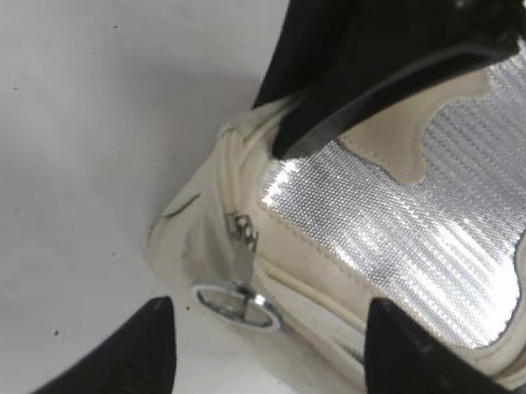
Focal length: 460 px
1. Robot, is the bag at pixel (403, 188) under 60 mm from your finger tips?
no
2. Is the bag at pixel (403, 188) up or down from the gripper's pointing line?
up
